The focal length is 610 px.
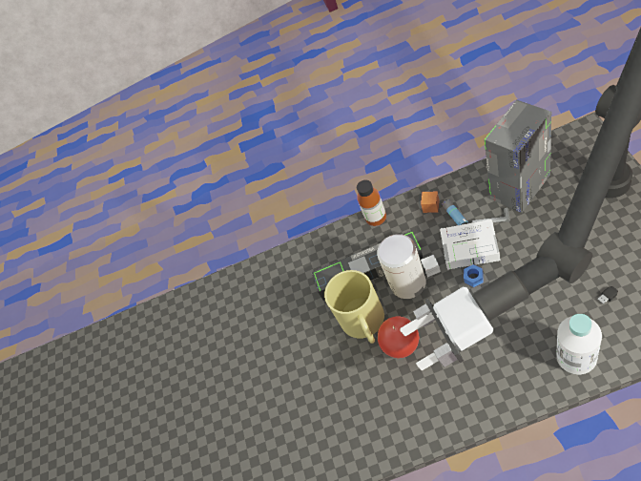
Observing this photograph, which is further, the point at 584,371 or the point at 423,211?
the point at 423,211

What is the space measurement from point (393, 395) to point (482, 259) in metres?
0.289

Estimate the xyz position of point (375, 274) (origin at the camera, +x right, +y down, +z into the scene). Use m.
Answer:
(0.102, 0.063, 1.137)

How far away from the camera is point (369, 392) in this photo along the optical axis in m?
1.034

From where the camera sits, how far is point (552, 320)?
3.309 feet

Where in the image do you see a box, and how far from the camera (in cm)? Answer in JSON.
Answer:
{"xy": [469, 244], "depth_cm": 109.9}

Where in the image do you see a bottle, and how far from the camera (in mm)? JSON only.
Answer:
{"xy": [578, 344], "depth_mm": 878}

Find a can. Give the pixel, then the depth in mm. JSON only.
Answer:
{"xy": [402, 266], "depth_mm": 1011}

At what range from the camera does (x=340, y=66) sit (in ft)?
9.420

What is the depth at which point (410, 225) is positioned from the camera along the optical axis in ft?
3.910

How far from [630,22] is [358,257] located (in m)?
2.040

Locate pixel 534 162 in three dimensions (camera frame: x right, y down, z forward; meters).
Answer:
(0.377, -0.137, 1.069)

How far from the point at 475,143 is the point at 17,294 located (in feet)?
6.668

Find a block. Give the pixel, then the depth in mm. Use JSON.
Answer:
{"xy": [429, 201], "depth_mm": 1173}

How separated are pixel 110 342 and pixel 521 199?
0.852 meters

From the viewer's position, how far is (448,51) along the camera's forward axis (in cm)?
271.6

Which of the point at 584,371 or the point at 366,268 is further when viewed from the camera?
the point at 366,268

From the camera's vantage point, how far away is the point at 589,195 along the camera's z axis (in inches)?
33.28

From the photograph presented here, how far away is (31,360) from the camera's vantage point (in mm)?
1286

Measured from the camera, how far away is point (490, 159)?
1.066 meters

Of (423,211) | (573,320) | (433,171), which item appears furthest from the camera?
(433,171)
